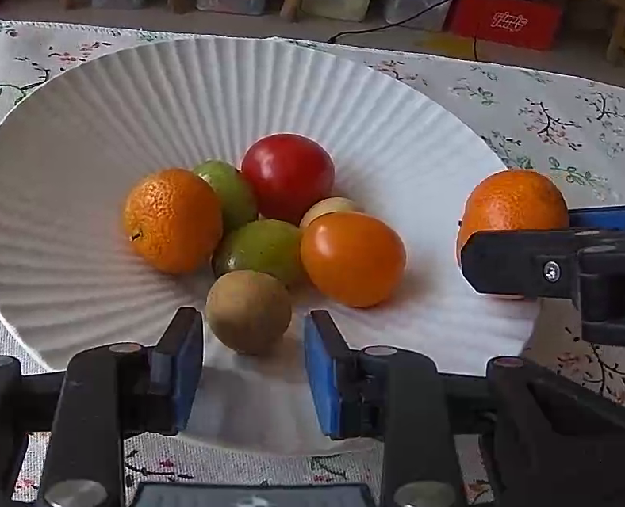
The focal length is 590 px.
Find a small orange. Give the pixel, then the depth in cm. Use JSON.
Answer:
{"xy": [174, 219], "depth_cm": 19.0}

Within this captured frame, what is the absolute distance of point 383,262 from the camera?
0.200 m

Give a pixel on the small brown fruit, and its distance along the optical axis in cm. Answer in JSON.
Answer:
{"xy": [250, 310], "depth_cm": 15.4}

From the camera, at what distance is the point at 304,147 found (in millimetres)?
234

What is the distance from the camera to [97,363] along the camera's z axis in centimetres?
9.7

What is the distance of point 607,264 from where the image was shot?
0.348 feet

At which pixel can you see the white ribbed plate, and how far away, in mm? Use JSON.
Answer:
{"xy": [48, 202], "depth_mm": 194}

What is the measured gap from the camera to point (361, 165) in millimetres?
261

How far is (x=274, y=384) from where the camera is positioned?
0.155 m

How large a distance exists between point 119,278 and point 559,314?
187 mm

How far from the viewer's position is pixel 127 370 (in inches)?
4.04

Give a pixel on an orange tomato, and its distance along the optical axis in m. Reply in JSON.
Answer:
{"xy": [351, 257], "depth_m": 0.197}

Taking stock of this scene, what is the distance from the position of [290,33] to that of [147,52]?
0.907 m

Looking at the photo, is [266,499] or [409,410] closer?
[266,499]

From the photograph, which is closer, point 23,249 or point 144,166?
point 23,249

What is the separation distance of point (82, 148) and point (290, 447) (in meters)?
0.148

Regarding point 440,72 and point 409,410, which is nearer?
point 409,410

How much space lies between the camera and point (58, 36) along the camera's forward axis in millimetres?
311

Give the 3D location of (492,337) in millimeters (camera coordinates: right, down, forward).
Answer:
(57, 27, 179)

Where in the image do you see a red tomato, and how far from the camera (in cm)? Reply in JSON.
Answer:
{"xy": [288, 178], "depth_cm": 22.8}

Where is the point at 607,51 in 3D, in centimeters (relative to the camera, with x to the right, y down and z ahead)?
(78.1, -49.8, 133.5)

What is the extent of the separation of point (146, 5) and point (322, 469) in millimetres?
1100
